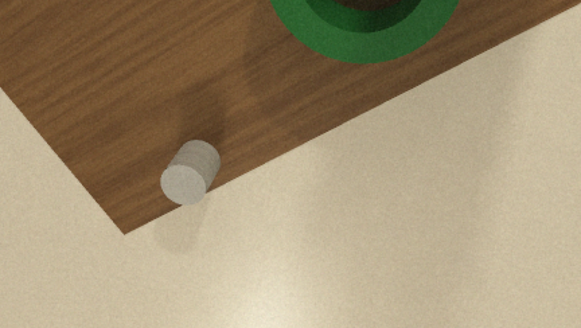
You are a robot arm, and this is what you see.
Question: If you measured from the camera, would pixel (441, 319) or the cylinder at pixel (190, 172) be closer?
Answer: The cylinder at pixel (190, 172)

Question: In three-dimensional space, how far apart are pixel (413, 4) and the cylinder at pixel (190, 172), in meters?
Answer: About 0.193 meters

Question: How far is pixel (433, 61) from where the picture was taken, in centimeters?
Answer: About 39.9 centimeters

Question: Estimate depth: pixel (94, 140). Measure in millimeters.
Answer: About 479 millimeters

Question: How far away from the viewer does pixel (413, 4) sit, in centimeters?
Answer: About 34.8 centimeters

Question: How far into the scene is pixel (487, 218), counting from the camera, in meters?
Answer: About 0.453 meters

